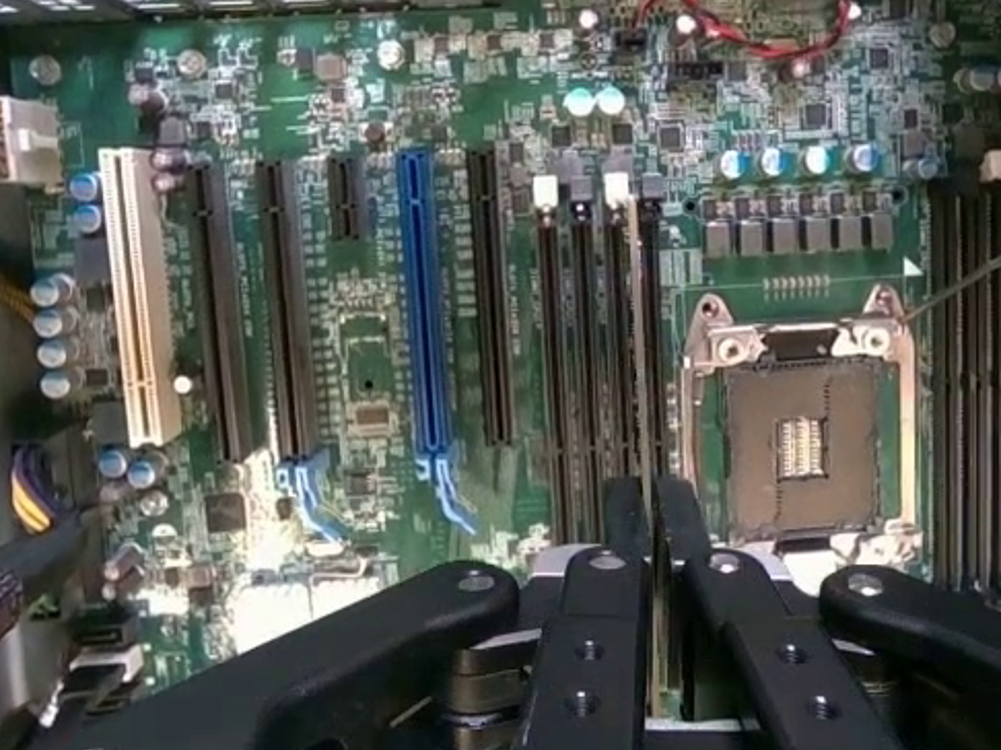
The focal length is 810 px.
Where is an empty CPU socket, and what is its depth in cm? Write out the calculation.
Position in the image: (800, 433)
Opposite edges: (800, 366), (807, 535)
Span in the image = sqrt((807 - 800)**2 + (535 - 366)**2) = 169 px
Real span ~ 5.6 cm
Distance from the camera = focal length * real span / span in the image = 810 * 5.6 / 169 = 26.8 cm
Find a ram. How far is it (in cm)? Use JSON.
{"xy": [645, 349], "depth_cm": 25.5}
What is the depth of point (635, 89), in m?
0.250
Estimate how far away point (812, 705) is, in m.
0.076
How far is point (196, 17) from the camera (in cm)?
24.0
